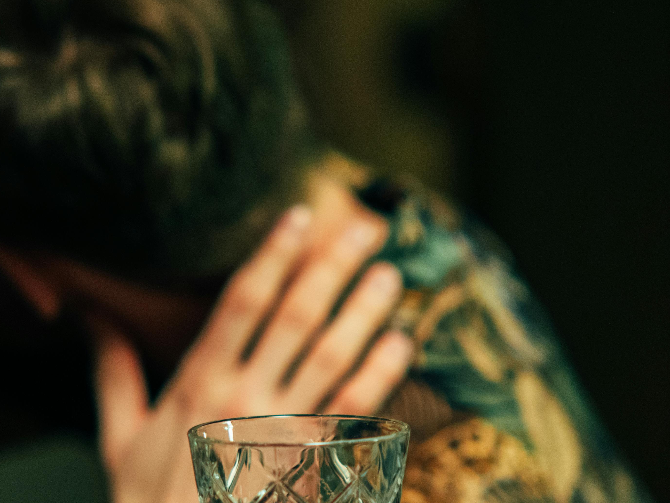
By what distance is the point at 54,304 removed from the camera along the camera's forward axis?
1.22m

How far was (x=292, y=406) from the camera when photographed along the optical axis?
0.96 metres

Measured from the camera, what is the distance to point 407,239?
44.9 inches

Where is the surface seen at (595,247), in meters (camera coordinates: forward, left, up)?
(2.72, -0.49, 0.01)

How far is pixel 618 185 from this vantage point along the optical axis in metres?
2.70

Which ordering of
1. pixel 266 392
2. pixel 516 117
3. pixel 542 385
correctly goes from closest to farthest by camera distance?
1. pixel 266 392
2. pixel 542 385
3. pixel 516 117

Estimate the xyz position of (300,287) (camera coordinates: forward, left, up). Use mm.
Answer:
(1007, 24, -25)

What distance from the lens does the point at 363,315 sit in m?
1.00

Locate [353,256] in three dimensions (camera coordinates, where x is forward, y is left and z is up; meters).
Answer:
(1.05, -0.01, 0.00)

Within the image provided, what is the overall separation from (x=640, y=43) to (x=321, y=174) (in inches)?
62.1

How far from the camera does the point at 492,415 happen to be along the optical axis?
1.05 meters

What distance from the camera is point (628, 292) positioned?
2.72m

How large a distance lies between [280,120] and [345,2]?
75.8 inches

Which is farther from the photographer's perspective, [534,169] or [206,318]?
[534,169]

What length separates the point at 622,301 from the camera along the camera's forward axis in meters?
2.72

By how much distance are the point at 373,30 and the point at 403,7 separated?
90 millimetres

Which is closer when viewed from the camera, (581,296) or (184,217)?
(184,217)

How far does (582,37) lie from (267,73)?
1.61m

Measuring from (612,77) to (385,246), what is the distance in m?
1.66

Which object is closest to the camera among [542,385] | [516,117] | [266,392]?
[266,392]

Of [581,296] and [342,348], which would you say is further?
[581,296]

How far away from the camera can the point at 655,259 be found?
8.87 feet

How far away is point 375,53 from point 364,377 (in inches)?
82.3
